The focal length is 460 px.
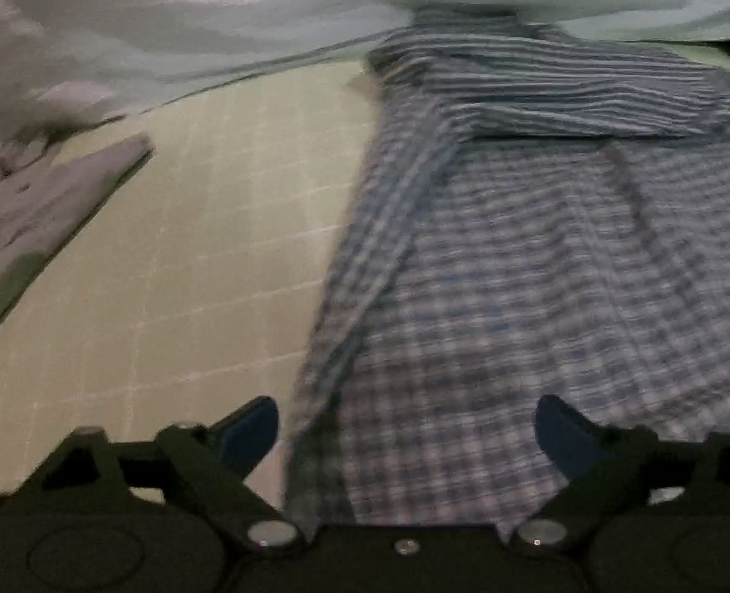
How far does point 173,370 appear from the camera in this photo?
0.734 ft

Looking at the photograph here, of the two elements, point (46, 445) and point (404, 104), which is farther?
point (404, 104)

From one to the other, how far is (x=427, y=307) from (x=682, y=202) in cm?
19.9

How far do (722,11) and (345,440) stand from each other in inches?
32.35

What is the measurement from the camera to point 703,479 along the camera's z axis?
0.06 m

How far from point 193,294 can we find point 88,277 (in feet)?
0.34

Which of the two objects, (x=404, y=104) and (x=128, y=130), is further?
(x=128, y=130)

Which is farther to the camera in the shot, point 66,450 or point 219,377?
point 219,377

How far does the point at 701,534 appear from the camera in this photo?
0.04m

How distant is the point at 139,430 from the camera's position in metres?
0.20

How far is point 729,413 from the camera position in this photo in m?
0.15

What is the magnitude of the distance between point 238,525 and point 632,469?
0.07 meters

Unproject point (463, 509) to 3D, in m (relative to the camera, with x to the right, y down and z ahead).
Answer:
(0.036, 0.081, 0.158)

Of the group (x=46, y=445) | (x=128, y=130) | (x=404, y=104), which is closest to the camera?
(x=46, y=445)

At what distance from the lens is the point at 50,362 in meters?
0.24

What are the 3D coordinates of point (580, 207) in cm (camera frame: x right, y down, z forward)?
(13.0, -5.4, 25.4)

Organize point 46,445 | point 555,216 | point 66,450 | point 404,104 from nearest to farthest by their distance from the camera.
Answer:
point 66,450, point 46,445, point 555,216, point 404,104

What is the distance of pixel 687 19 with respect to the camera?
479 mm

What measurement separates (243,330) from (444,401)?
0.363ft

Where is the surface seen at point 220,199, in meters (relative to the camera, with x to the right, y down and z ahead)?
(-0.110, -0.072, 0.330)

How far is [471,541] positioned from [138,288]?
0.27 m

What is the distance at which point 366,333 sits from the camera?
0.730 ft

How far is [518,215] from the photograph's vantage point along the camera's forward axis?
0.860ft
